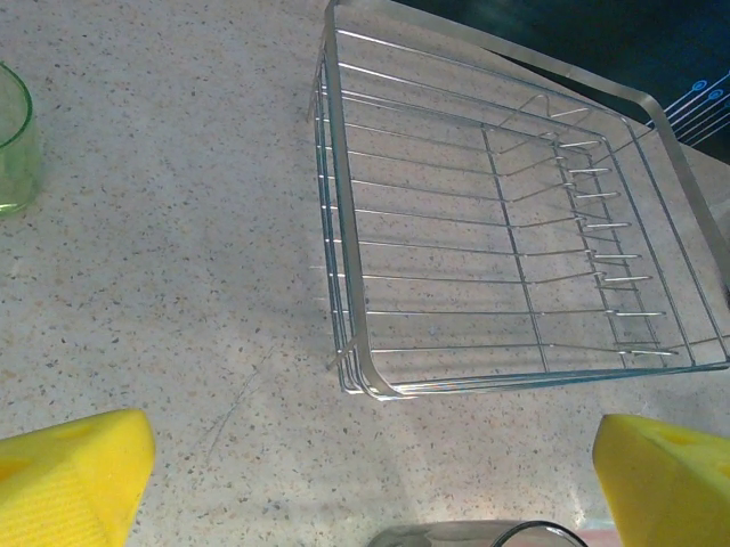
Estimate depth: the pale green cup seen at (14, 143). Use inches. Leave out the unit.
9.1

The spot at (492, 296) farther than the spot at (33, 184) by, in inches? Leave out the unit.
5.9

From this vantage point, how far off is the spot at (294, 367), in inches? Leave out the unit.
12.8

